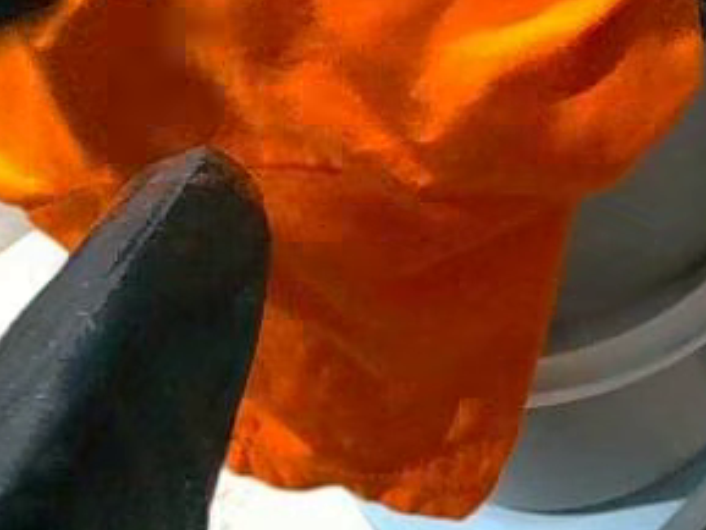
### Taking point (84, 352) as the reference, how far behind it is point (94, 50) in depth in centimeters?
20.4 centimetres

